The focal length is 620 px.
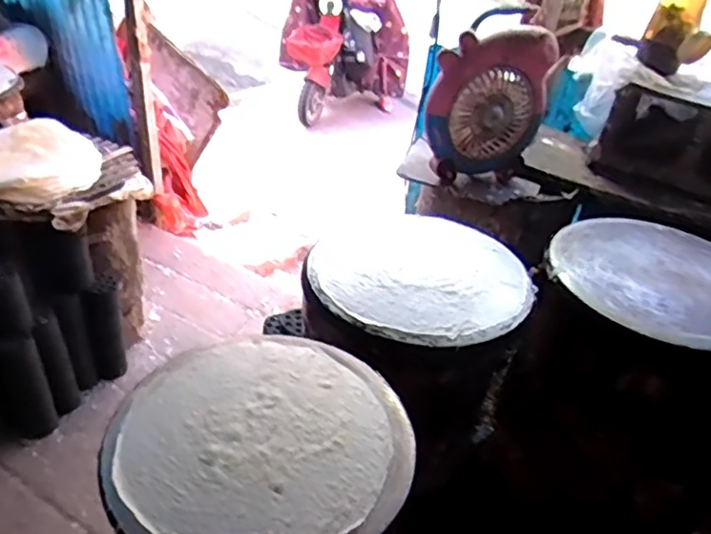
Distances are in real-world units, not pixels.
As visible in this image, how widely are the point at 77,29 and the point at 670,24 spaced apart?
6.516ft

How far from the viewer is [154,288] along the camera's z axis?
7.718 feet

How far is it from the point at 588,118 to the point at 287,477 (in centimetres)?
123.3

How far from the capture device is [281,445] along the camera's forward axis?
0.729 m

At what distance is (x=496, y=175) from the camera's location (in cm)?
140.1

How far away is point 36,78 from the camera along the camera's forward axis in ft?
8.302

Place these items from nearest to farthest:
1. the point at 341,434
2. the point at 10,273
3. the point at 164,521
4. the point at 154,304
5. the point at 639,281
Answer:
the point at 164,521 < the point at 341,434 < the point at 639,281 < the point at 10,273 < the point at 154,304

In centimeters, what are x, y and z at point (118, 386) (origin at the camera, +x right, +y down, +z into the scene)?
(-76.6, 38.6, 194.0)

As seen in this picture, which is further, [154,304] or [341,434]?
[154,304]

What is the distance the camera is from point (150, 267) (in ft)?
8.054

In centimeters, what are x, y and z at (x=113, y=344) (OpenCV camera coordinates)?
(-78.1, 25.0, 194.1)

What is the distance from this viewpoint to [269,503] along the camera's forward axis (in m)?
0.668

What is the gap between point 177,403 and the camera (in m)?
0.776

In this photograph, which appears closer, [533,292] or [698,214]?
[533,292]

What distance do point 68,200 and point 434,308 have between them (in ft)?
3.350

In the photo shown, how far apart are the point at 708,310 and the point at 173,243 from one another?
6.698 ft

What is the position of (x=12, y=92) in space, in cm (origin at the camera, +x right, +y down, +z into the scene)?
(-100.3, -50.8, 180.3)

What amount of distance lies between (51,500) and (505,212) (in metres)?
1.377

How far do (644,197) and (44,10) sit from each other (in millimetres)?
2307

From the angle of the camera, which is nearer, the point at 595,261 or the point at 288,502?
the point at 288,502

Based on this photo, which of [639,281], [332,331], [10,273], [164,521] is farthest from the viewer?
[10,273]

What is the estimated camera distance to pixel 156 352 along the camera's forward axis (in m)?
2.090

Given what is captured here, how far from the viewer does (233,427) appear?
743mm
